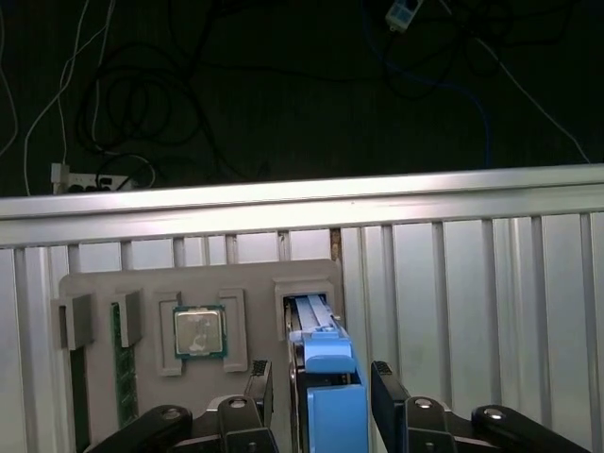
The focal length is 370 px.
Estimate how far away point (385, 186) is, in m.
0.286
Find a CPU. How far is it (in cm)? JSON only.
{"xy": [199, 332], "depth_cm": 26.2}
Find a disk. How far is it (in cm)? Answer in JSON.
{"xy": [332, 415], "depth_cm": 12.7}
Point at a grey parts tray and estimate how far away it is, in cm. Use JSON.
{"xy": [95, 284], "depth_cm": 27.1}
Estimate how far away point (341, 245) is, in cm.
28.8
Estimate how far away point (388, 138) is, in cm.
111.3
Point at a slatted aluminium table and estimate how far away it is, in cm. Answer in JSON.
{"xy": [453, 284], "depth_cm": 28.9}
